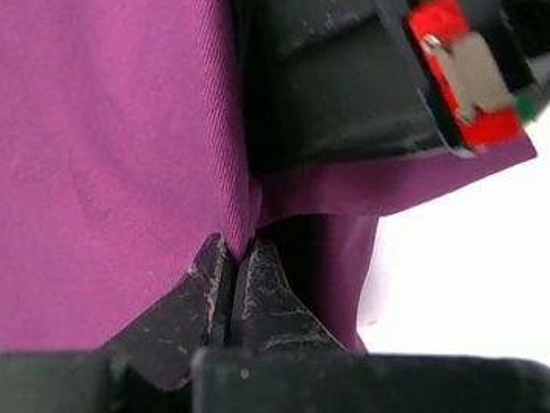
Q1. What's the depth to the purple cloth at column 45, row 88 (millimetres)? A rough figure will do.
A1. 178 mm

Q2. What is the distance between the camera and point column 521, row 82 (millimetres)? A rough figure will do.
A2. 71 mm

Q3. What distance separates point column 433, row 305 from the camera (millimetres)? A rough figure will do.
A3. 234 mm

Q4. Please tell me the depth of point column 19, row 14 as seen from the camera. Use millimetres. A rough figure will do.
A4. 178 mm

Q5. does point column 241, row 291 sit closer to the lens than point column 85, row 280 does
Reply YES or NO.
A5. YES

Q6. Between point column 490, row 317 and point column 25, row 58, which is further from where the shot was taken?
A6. Point column 490, row 317

